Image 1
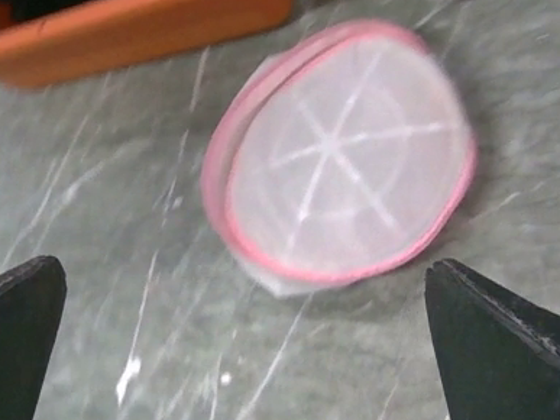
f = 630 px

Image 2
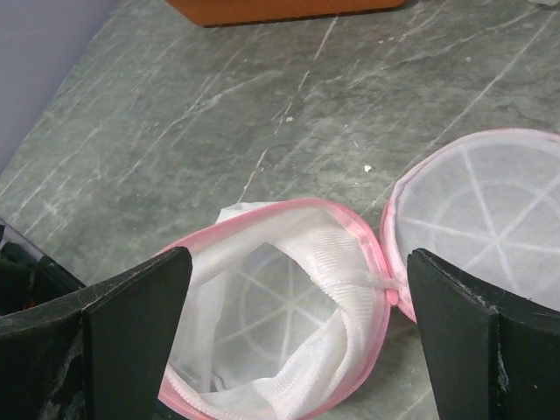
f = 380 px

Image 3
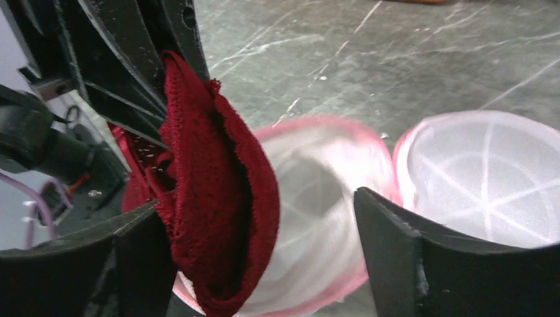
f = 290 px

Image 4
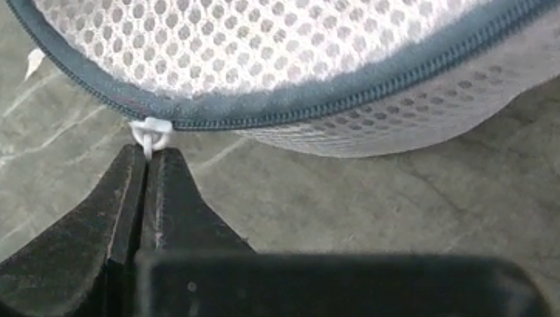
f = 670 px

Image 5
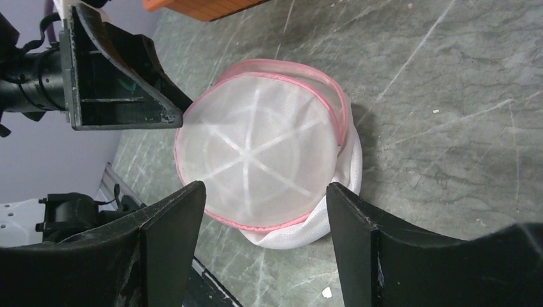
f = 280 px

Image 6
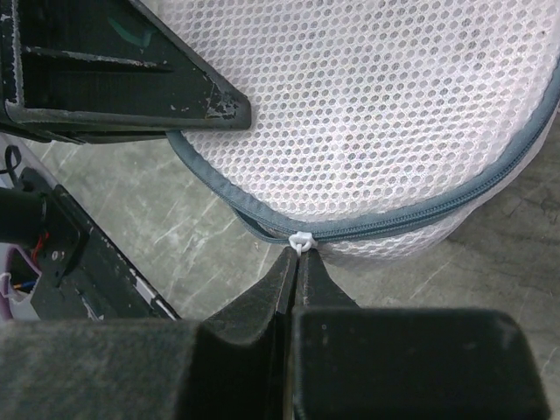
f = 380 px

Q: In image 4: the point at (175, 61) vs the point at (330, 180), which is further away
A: the point at (330, 180)
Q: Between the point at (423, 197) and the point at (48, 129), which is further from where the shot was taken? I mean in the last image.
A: the point at (48, 129)
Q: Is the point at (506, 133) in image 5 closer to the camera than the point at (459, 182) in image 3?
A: yes
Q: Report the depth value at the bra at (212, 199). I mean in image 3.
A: ~10.8 cm
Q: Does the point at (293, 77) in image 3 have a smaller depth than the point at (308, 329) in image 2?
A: no
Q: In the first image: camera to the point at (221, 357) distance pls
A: ~42.0 cm
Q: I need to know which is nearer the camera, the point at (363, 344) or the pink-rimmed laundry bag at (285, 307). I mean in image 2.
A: the point at (363, 344)
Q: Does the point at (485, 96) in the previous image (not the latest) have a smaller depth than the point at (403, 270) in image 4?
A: no
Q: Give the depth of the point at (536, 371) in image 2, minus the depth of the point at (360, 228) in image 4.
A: -18.6 cm
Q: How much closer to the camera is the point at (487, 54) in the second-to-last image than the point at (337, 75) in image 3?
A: 14.3 cm
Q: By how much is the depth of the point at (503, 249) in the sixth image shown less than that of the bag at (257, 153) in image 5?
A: 4.8 cm
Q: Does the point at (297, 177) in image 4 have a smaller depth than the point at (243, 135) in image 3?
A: no
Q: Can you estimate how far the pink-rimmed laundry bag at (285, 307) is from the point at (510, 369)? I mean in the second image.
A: ~25.4 cm
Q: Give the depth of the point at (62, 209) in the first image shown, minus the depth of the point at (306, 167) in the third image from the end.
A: 28.5 cm
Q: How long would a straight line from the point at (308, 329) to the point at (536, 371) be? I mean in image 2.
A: ~24.9 cm
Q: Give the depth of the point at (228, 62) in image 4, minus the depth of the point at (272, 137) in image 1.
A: -27.2 cm
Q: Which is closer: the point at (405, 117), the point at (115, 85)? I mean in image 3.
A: the point at (115, 85)
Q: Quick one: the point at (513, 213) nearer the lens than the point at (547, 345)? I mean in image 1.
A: no
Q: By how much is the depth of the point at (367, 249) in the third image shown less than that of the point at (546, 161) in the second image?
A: 13.1 cm
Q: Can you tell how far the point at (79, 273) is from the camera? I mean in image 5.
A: ~5.5 cm
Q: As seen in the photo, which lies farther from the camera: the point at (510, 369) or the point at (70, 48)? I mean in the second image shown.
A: the point at (70, 48)
